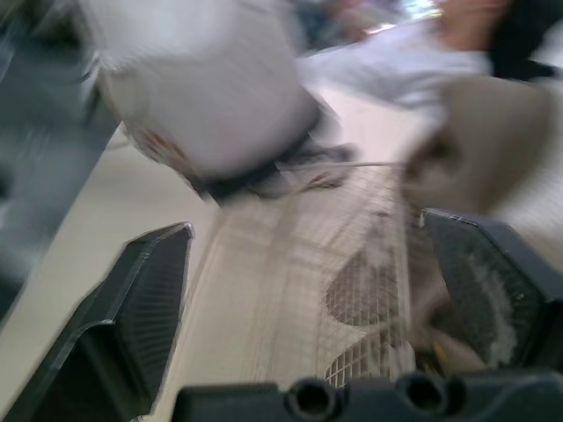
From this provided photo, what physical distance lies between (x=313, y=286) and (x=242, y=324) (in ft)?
0.333

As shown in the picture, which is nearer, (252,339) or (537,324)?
(537,324)

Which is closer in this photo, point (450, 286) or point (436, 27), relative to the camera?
point (450, 286)

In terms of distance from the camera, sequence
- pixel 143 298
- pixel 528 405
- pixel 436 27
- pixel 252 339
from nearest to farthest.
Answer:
pixel 528 405, pixel 143 298, pixel 252 339, pixel 436 27

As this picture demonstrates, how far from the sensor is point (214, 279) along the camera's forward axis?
0.378 metres

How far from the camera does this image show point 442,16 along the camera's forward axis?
0.827 meters

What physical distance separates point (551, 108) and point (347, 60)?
0.764 meters

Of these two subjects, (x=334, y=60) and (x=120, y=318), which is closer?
(x=120, y=318)

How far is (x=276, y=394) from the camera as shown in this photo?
5.5cm

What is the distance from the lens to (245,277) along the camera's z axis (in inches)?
15.49

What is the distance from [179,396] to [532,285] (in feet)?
0.211

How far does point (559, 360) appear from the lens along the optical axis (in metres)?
0.061

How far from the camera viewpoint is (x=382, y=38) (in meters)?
0.867

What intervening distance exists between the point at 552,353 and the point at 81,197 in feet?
1.384

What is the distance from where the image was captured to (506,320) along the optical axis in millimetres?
68

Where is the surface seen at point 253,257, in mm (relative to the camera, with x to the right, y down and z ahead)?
(-32, 55, 412)

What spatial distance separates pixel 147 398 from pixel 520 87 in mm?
229

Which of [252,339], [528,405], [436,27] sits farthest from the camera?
[436,27]

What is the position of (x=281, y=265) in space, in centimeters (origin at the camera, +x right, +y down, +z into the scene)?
(0.0, 6.5, 41.9)

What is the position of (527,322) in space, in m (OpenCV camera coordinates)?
(0.046, 0.021, 0.063)

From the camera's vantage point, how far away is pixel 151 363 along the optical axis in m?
0.069

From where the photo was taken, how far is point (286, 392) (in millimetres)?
56
